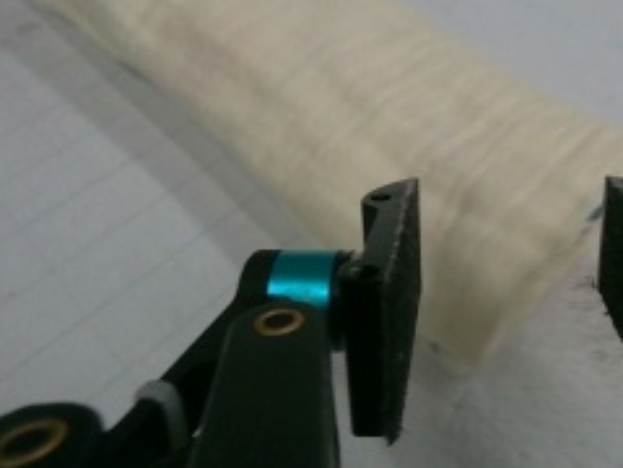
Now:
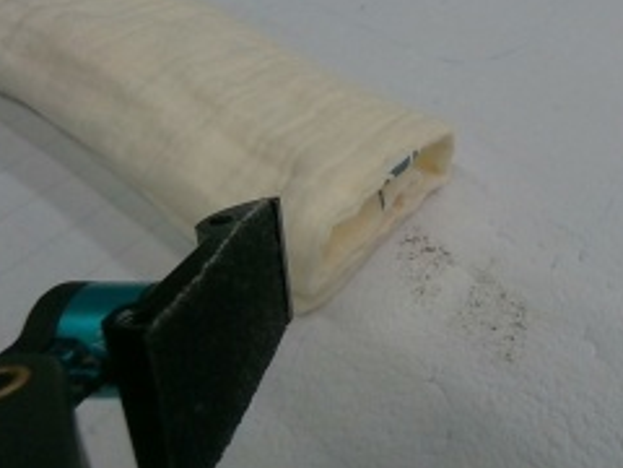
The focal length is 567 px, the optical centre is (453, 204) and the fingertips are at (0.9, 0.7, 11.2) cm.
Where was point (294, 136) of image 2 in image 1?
[463, 157]
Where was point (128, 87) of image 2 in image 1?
[269, 79]
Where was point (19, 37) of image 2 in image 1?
[157, 12]
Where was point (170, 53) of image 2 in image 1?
[315, 38]
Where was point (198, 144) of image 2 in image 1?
[347, 158]
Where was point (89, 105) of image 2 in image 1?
[225, 96]
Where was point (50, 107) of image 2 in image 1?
[183, 95]
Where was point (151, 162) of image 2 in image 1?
[292, 175]
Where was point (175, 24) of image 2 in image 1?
out of view
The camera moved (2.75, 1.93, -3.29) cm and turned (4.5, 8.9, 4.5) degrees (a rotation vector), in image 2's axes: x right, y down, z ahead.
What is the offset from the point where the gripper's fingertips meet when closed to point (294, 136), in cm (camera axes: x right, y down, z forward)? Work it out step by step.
Same point in image 1: (463, 157)
Lens distortion: small
Corrected for the turn = (463, 157) rotated by (-4.5, -8.9, -4.5) degrees = (373, 204)
Disparity in x = 373 - 294 = 79 px
Pixels from centre = 373 - 453 = -80 px
Depth = (focal length · move right - pixels from centre · move ahead) / disparity = (567 · 2.75 - (-80) · (-3.29)) / 79 = (1559.25 - 263.2) / 79 = 1296.05 / 79 = 16.4 cm
Right of the camera = (x - centre x) · depth / focal length = (294 - 453) · 16.4 / 567 = -4.6 cm
Down from the camera = (y - centre y) · depth / focal length = (136 - 204) · 16.4 / 567 = -2.0 cm
From the fingertips = (right, down, depth) - fingertips = (-4.6, -2.0, 16.4) - (0.9, 0.7, 11.2) = (-5.5, -2.7, 5.2) cm
Is that point where the fingertips would close? no
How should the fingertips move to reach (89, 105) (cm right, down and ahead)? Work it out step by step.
Same point in image 1: (225, 96)
Lens distortion: small
Corrected for the turn = (225, 96) rotated by (-4.5, -8.9, -4.5) degrees = (111, 158)
Disparity in y = 158 - 105 = 53 px
Pixels from centre = 158 - 204 = -46 px
Depth = (focal length · move down - pixels from centre · move ahead) / disparity = (567 · 1.93 - (-46) · (-3.29)) / 53 = (1094.31 - 151.34) / 53 = 942.97 / 53 = 17.8 cm
Right of the camera = (x - centre x) · depth / focal length = (89 - 453) · 17.8 / 567 = -11.4 cm
Down from the camera = (y - centre y) · depth / focal length = (105 - 204) · 17.8 / 567 = -3.1 cm
From the fingertips = (right, down, depth) - fingertips = (-11.4, -3.1, 17.8) - (0.9, 0.7, 11.2) = (-12.3, -3.8, 6.6) cm
Is that point where the fingertips would close? no
